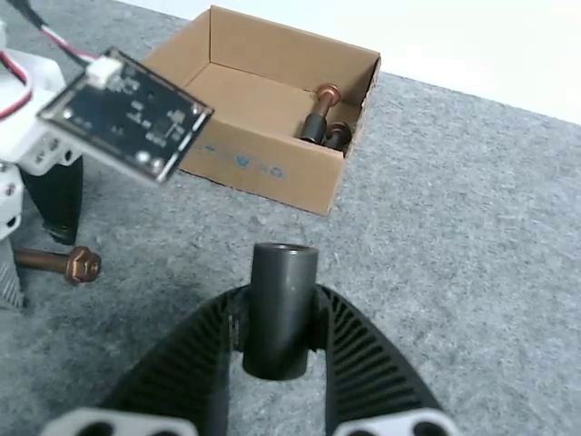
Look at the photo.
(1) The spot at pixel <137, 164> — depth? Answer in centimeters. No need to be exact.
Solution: Approx. 11 centimeters.
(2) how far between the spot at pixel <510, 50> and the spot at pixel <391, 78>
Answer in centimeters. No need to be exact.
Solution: Approx. 11 centimeters.
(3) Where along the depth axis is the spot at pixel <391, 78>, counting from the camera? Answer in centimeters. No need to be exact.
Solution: Approx. 42 centimeters.
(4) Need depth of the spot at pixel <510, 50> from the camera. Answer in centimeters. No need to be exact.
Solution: Approx. 39 centimeters.
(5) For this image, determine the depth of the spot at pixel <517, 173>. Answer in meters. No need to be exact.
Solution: Approx. 0.34 meters.
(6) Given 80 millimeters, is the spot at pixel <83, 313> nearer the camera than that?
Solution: No.
